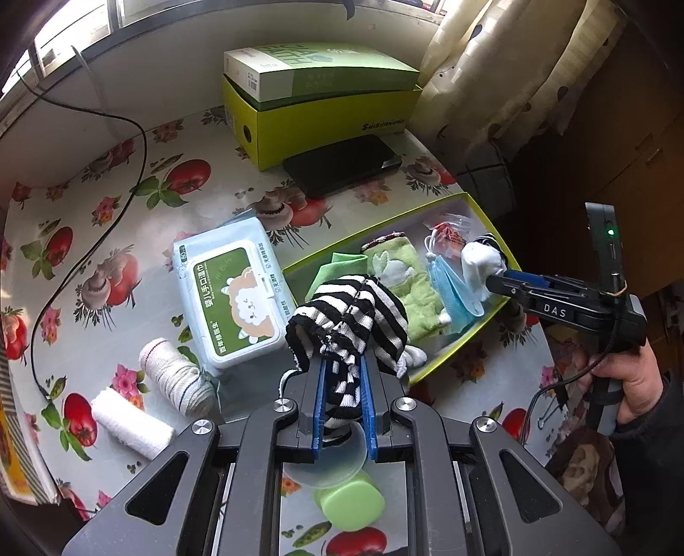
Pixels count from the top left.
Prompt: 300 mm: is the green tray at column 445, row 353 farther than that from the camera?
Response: no

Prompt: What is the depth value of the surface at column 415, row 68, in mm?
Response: Maybe 356 mm.

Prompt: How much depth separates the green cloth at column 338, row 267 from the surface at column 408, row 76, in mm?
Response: 39 mm farther.

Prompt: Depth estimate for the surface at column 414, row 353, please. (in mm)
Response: Maybe 213 mm.

